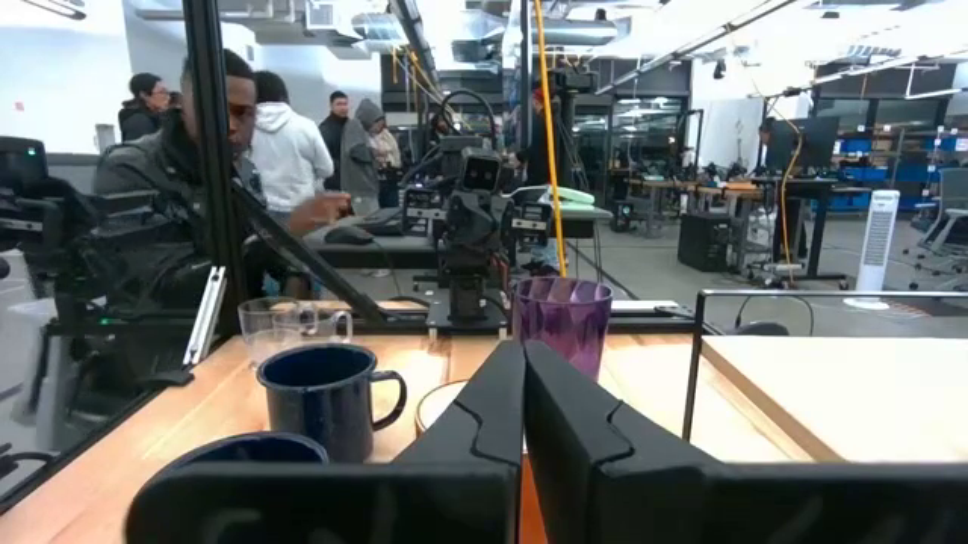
- Which way across the photo must the cup be dragged so that it reaches the navy mug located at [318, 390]? Answer right or left.
= left
- To get the cup to the navy mug, which way does it have to go in the frame: down or up?
= down
